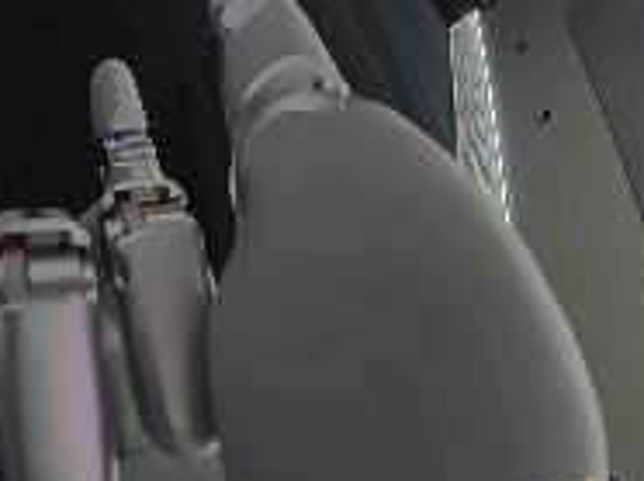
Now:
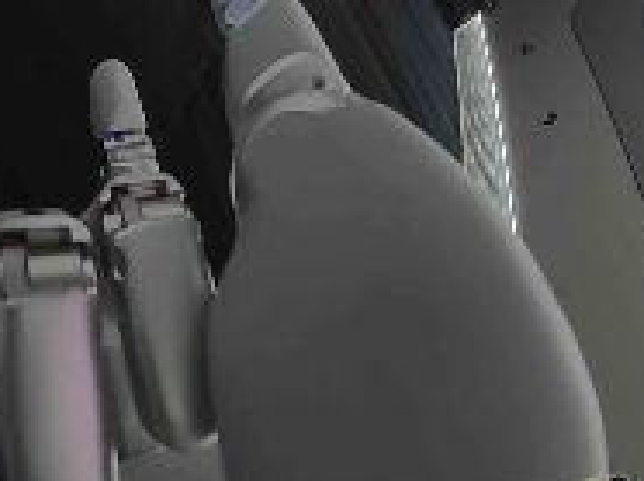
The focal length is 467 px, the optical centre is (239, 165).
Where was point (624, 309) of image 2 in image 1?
[617, 308]
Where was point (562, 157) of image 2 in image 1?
[556, 155]
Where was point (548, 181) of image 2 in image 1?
[542, 179]
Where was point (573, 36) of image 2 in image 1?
[569, 35]
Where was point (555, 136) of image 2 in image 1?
[550, 134]
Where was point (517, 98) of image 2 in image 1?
[513, 97]
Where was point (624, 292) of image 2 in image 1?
[617, 291]
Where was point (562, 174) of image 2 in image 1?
[556, 173]
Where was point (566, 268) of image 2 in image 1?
[558, 266]
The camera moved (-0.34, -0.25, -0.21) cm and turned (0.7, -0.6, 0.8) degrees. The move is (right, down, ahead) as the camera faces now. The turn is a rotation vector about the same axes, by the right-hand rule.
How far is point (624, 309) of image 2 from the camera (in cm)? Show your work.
Same point in image 1: (617, 308)
Lens distortion: too large to triangulate
Depth by eye ≈ 121.3 cm
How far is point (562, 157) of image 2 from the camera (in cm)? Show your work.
Same point in image 1: (556, 155)
Lens distortion: too large to triangulate
Depth by eye ≈ 169.7 cm
